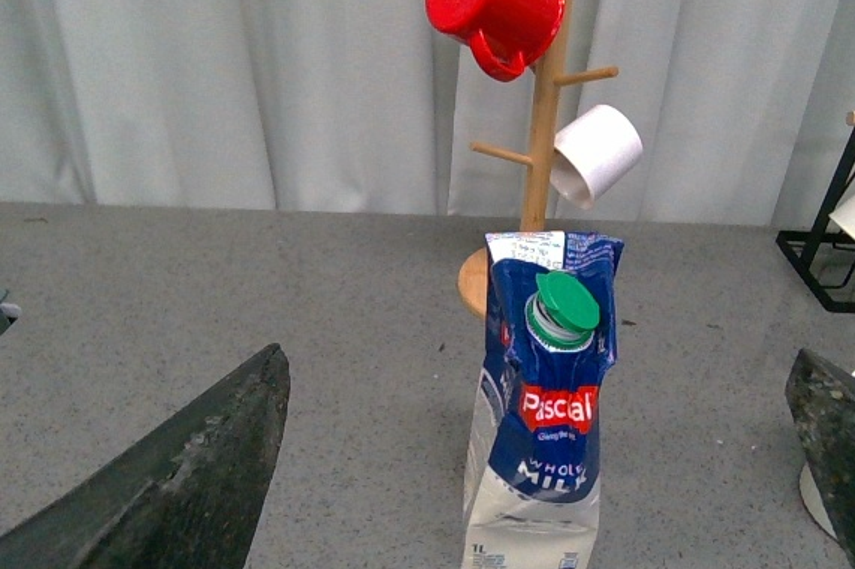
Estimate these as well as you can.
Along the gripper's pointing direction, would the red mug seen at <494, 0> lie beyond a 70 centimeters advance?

no

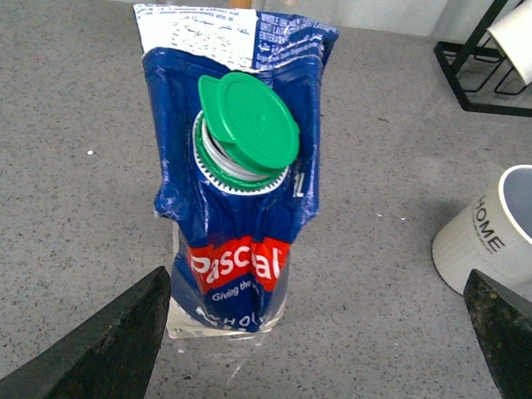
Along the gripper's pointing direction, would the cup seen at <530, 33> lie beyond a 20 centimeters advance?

yes

